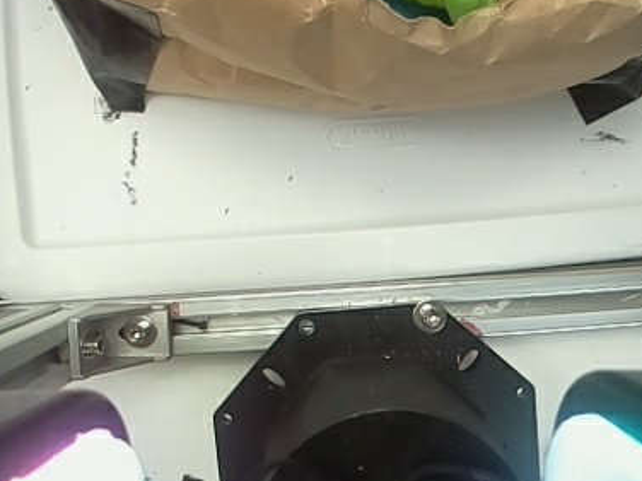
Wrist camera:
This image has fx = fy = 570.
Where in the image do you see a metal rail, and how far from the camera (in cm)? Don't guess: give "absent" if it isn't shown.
<490, 312>, 28.7cm
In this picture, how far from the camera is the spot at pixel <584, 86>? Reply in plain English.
About 27.8cm from the camera.
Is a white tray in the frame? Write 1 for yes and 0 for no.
1
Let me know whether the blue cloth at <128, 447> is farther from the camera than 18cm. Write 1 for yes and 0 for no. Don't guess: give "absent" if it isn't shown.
absent
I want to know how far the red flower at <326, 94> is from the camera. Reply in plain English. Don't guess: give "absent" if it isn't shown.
absent
